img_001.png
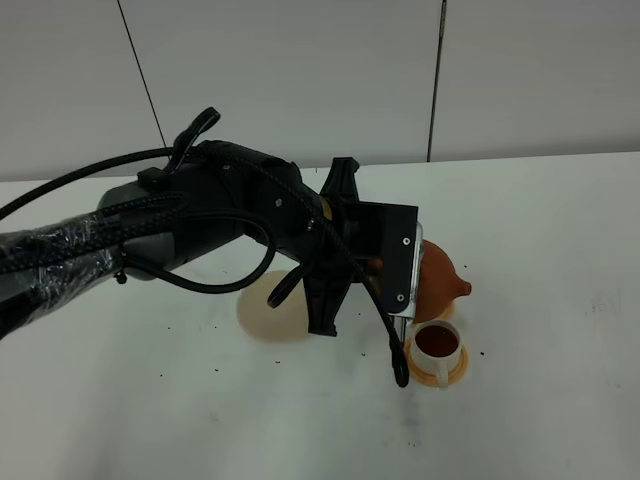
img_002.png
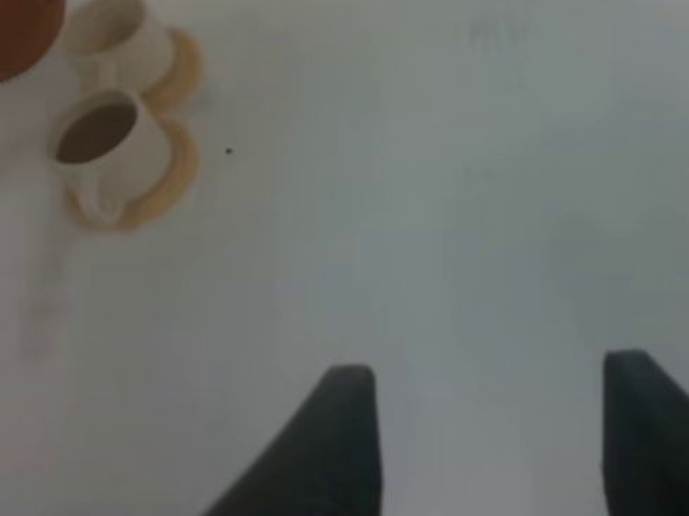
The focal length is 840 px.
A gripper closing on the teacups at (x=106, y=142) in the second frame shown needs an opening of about 0.06 metres.
